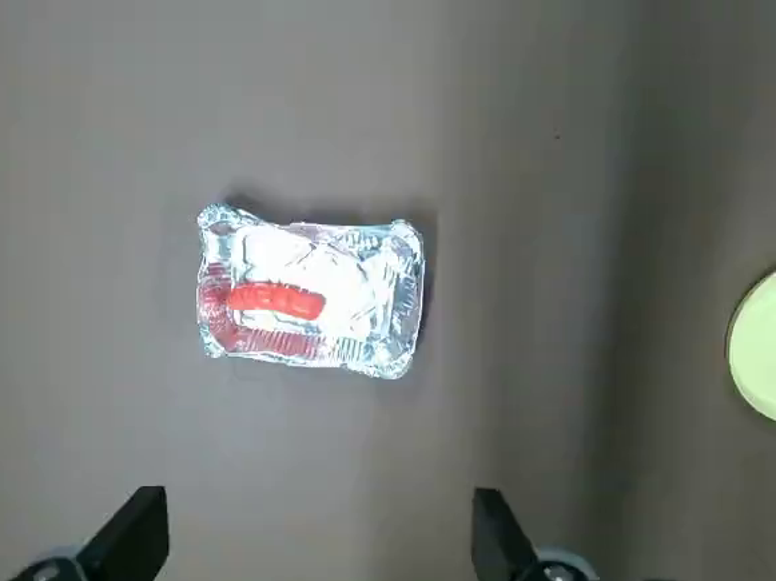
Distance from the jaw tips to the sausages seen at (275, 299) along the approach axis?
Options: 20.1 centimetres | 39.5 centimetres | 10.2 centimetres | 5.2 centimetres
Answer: 39.5 centimetres
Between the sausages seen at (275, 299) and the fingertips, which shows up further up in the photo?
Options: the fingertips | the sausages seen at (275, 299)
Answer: the sausages seen at (275, 299)
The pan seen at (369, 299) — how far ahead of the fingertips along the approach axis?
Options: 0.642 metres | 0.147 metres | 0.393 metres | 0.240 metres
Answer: 0.393 metres
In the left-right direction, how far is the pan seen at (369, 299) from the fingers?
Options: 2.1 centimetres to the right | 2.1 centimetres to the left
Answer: 2.1 centimetres to the right
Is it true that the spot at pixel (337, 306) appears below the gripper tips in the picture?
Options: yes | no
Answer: no
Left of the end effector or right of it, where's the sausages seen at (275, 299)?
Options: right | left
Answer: left
